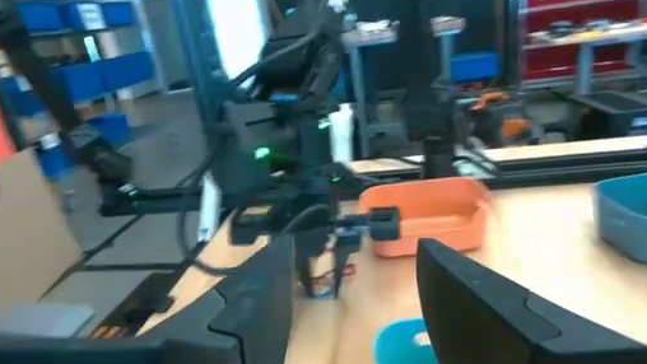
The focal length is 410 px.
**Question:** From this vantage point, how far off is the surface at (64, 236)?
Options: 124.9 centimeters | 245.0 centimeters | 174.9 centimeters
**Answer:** 245.0 centimeters

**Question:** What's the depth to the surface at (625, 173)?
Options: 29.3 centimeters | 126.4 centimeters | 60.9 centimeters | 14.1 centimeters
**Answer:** 60.9 centimeters

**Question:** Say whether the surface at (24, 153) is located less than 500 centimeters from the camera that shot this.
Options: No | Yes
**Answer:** Yes

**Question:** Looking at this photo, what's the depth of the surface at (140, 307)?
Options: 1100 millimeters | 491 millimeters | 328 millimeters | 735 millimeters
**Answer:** 491 millimeters

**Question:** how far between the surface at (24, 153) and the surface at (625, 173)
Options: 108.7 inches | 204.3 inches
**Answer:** 108.7 inches

